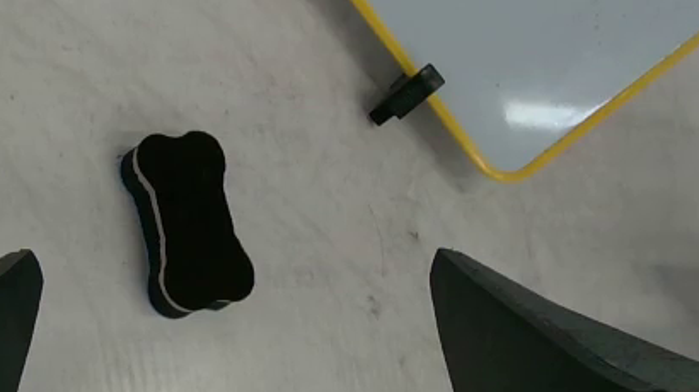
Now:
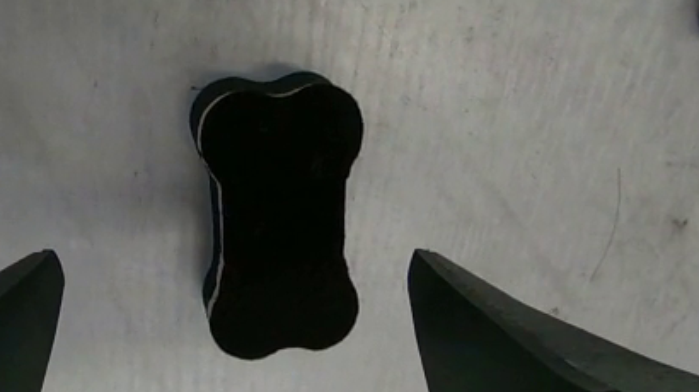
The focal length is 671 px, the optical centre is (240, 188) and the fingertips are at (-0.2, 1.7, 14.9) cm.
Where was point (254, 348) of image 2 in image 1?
[196, 300]
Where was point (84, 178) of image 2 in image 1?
[58, 214]
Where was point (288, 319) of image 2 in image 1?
[213, 276]
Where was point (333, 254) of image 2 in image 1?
[229, 233]
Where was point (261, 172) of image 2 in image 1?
[176, 180]
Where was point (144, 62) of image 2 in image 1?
[88, 142]
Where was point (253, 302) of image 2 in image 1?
[188, 263]
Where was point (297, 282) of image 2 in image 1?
[212, 250]
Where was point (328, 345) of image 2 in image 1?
[241, 297]
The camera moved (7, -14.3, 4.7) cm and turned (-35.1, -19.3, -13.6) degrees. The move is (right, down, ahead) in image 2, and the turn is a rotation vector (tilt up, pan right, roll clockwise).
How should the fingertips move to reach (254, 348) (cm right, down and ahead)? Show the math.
Same point in image 1: (196, 300)
Lens distortion: small
With the camera's turn undone = (196, 300) rotated by (35.1, 19.3, 13.6) degrees = (466, -123)
Shift in y = -123 - 348 = -471 px
Pixels from centre = -123 - 188 = -311 px
Depth = (focal length * move down - pixels from centre * move ahead) / shift = (671 * (-14.3) - (-311) * 4.7) / (-471) = (-9595.3 - (-1461.7)) / (-471) = -8133.6 / (-471) = 17.3 cm
Right of the camera = (x - centre x) * depth / focal length = (254 - 240) * 17.3 / 671 = 0.4 cm
Down from the camera = (y - centre y) * depth / focal length = (348 - 188) * 17.3 / 671 = 4.1 cm
From the fingertips = (right, down, depth) - fingertips = (0.4, 4.1, 17.3) - (-0.2, 1.7, 14.9) = (0.6, 2.4, 2.4) cm
Would closing now pinch that exact spot? no
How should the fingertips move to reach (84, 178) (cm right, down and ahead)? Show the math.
Same point in image 1: (58, 214)
Lens distortion: small
With the camera's turn undone = (58, 214) rotated by (35.1, 19.3, 13.6) degrees = (336, -264)
Shift in y = -264 - 178 = -442 px
Pixels from centre = -264 - 188 = -452 px
Depth = (focal length * move down - pixels from centre * move ahead) / shift = (671 * (-14.3) - (-452) * 4.7) / (-442) = (-9595.3 - (-2124.4)) / (-442) = -7470.9 / (-442) = 16.9 cm
Right of the camera = (x - centre x) * depth / focal length = (84 - 240) * 16.9 / 671 = -3.9 cm
Down from the camera = (y - centre y) * depth / focal length = (178 - 188) * 16.9 / 671 = -0.3 cm
From the fingertips = (right, down, depth) - fingertips = (-3.9, -0.3, 16.9) - (-0.2, 1.7, 14.9) = (-3.7, -2.0, 2.0) cm
Would closing now pinch that exact spot? no
